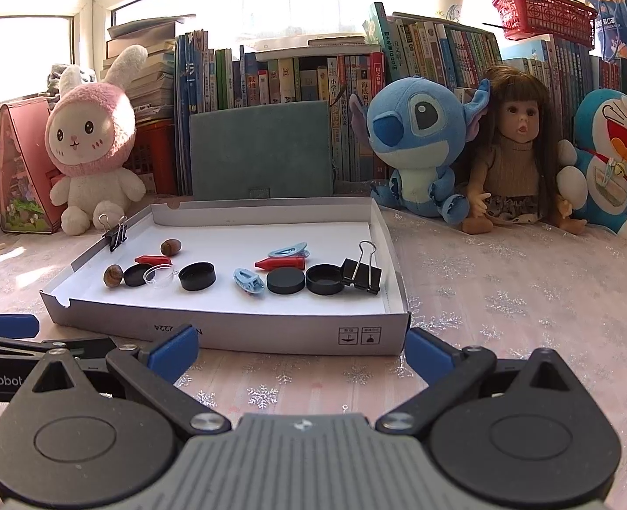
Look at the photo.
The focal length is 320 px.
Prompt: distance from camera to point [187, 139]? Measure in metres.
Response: Point [187, 139] sits about 0.510 metres away.

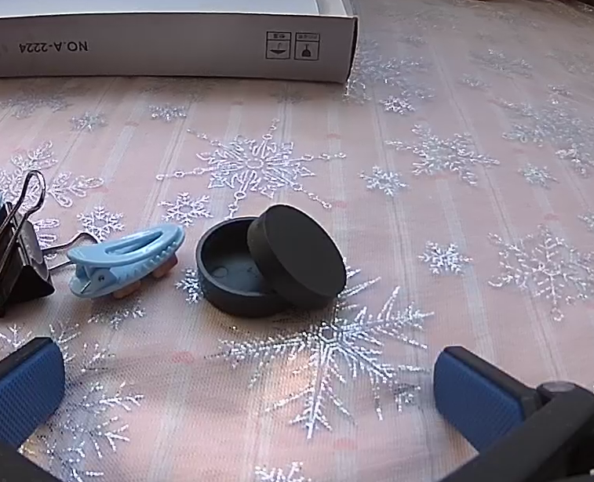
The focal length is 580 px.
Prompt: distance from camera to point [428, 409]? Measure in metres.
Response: Point [428, 409] sits about 0.150 metres away.

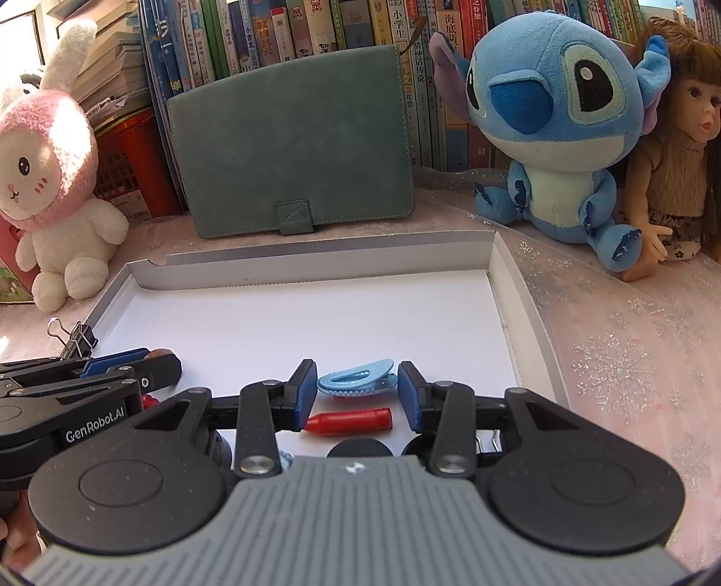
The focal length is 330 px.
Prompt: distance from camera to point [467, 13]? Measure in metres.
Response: Point [467, 13] sits about 0.219 metres away.

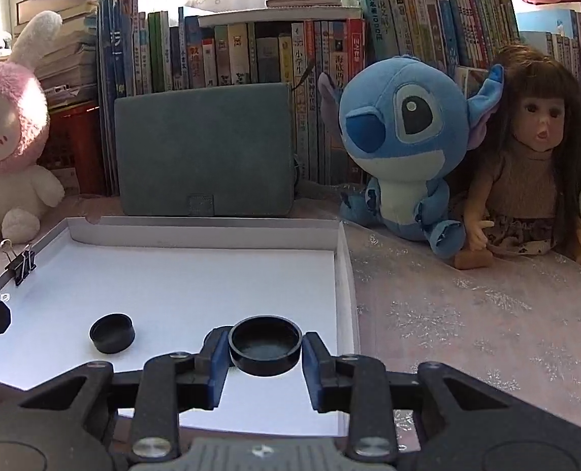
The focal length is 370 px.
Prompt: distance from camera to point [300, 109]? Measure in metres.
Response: Point [300, 109] sits about 0.472 metres away.

